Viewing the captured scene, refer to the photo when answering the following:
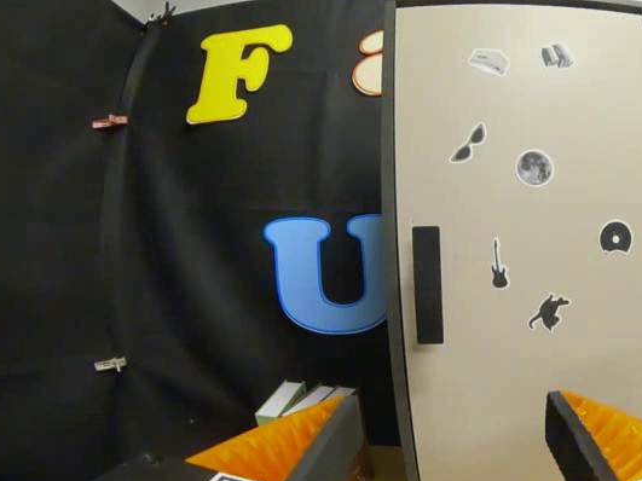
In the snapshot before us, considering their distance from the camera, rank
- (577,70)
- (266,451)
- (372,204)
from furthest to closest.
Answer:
(372,204) → (577,70) → (266,451)

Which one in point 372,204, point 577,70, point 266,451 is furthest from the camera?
point 372,204

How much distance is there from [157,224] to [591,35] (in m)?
1.023

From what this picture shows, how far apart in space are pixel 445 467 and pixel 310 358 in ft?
1.734

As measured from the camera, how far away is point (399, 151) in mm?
437

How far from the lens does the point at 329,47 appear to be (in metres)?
0.912

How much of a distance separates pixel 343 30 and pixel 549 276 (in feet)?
2.939

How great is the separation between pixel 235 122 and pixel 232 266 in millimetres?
408

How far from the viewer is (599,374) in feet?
1.183

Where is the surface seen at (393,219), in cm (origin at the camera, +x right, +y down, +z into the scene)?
(8.4, -2.8, 44.2)

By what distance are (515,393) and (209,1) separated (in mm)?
1384

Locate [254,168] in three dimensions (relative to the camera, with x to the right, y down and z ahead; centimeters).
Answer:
(-17.2, -19.5, 94.2)

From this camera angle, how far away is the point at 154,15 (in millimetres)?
1054

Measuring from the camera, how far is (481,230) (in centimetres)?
40.6

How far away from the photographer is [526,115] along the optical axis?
15.05 inches

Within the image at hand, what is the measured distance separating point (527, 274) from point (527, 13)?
392 millimetres

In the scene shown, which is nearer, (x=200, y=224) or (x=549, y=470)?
(x=549, y=470)

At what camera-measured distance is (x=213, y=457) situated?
0.106m

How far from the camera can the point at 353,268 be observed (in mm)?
907

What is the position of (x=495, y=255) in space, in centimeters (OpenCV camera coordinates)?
(19.4, 2.1, 40.2)

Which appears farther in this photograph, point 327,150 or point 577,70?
point 327,150

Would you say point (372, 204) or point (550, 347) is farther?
point (372, 204)

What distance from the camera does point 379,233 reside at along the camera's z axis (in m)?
0.891
